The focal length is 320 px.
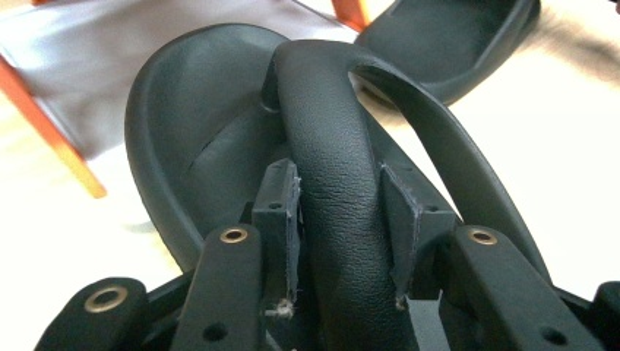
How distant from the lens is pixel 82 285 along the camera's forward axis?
159 mm

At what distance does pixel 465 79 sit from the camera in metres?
0.217

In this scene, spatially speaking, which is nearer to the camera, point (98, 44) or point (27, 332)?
point (27, 332)

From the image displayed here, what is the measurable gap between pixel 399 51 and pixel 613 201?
0.168m

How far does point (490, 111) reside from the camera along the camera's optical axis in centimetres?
24.6

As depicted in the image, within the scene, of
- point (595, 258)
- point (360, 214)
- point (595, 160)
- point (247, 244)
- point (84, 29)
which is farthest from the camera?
point (84, 29)

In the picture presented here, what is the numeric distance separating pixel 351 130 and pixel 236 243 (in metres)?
0.059

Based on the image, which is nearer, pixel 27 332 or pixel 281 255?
pixel 281 255

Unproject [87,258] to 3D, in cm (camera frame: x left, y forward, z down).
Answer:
(11.8, 16.7, 4.4)

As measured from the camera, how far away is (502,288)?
0.057m

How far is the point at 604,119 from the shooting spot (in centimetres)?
24.6

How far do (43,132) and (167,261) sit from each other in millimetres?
88

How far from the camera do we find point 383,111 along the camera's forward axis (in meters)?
0.237

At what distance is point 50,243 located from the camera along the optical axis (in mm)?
170

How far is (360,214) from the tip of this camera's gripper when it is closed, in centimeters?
2.1

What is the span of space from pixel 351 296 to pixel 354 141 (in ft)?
0.160

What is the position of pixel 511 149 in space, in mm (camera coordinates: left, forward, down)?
(-143, 224, -18)

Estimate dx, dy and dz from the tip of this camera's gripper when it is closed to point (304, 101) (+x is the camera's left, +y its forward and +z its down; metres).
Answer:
(0.012, 0.007, -0.036)

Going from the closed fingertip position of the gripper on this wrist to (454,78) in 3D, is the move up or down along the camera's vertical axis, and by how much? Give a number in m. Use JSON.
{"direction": "up", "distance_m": 0.073}

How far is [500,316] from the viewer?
5.1 cm

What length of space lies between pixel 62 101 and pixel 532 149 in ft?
1.088

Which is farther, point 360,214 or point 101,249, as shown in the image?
point 101,249

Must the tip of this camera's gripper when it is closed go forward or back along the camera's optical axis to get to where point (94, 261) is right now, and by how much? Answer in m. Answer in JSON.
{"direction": "forward", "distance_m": 0.052}

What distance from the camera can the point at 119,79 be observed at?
234 millimetres

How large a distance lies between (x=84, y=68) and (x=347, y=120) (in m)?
0.231

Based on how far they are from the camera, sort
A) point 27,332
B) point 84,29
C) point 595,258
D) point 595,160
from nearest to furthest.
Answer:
point 27,332 < point 595,258 < point 595,160 < point 84,29

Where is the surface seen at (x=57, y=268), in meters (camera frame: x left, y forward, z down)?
(0.131, 0.163, 0.048)
